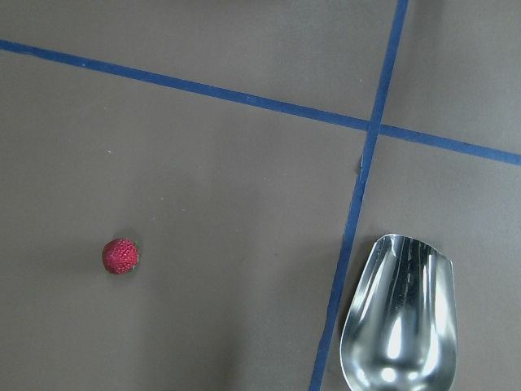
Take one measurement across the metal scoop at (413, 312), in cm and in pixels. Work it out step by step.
Real size: about 9.3 cm
Endpoints: (348, 312), (455, 312)
Apparent size = 455 - 348 = 107 px
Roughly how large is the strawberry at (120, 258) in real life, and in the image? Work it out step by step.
Real size: about 3.1 cm
Endpoints: (116, 239), (123, 272)
Apparent size = sqrt((123 - 116)^2 + (272 - 239)^2) = 34 px
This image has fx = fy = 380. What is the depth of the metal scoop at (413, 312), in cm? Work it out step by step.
Depth = focal length * real size / apparent size = 380 * 9.3 / 107 = 33.0 cm
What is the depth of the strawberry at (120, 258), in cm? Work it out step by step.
Depth = focal length * real size / apparent size = 380 * 3.1 / 34 = 34.6 cm
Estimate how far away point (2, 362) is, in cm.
35.4
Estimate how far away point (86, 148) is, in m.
0.362
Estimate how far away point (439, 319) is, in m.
0.330
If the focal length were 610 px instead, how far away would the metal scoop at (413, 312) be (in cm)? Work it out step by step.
Depth = focal length * real size / apparent size = 610 * 9.3 / 107 = 53.0 cm
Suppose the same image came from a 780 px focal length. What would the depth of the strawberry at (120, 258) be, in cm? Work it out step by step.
Depth = focal length * real size / apparent size = 780 * 3.1 / 34 = 71.1 cm
